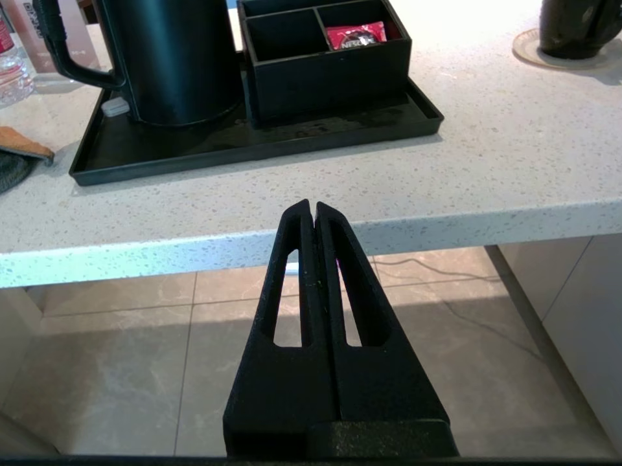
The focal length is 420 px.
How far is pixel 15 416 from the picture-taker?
1091 millimetres

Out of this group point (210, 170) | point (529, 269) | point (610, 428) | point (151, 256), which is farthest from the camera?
point (529, 269)

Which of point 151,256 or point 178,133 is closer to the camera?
point 151,256

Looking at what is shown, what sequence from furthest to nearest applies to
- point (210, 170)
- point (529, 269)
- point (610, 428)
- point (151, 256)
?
point (529, 269)
point (610, 428)
point (210, 170)
point (151, 256)

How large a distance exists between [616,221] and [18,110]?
0.655 metres

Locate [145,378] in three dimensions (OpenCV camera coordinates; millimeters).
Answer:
(-480, 423, 1172)

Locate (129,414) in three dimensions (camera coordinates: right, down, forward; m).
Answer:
(-0.497, 0.497, 1.099)

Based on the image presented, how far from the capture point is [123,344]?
49.14 inches

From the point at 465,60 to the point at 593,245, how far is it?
2.102ft

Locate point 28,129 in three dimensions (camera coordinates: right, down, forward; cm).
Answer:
(-33.5, -12.3, 46.8)

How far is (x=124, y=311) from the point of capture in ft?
4.370

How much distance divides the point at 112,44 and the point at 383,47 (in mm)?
272

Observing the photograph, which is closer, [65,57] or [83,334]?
[65,57]

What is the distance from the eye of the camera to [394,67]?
45.3cm

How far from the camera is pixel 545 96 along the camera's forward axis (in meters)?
0.470

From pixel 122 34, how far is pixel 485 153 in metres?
0.361

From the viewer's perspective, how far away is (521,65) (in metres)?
0.523

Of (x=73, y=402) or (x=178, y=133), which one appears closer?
(x=178, y=133)

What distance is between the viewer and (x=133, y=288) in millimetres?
1397

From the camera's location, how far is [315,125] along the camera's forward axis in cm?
44.4

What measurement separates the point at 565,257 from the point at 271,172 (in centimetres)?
93.8

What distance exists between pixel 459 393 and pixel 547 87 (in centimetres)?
87.5

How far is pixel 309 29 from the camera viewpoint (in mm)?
478
